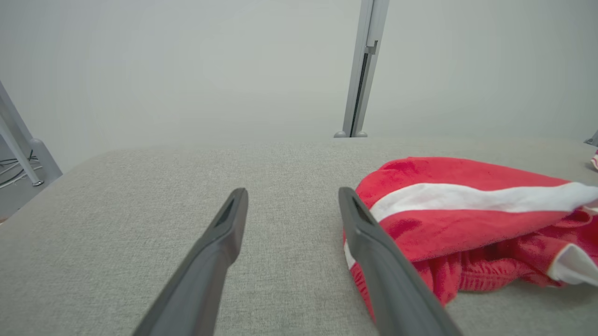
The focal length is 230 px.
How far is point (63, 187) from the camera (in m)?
0.30
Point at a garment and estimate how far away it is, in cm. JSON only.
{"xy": [488, 224], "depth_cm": 14.0}
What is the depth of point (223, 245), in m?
0.08
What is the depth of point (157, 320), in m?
0.05
